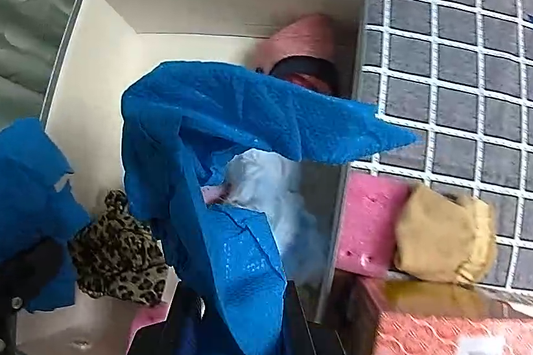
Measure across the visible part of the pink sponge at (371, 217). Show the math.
Real span ~ 6.9 cm
Endpoints: (359, 274), (380, 177)
Apparent span = sqrt((380 - 359)**2 + (274 - 177)**2) = 99 px
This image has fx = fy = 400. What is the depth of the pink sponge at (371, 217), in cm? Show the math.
Depth = focal length * real span / apparent span = 400 * 6.9 / 99 = 27.9 cm
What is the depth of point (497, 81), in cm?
27.0
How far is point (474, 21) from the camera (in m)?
0.277
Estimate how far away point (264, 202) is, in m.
0.245
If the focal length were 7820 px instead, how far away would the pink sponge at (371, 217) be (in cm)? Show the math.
Depth = focal length * real span / apparent span = 7820 * 6.9 / 99 = 545.0 cm
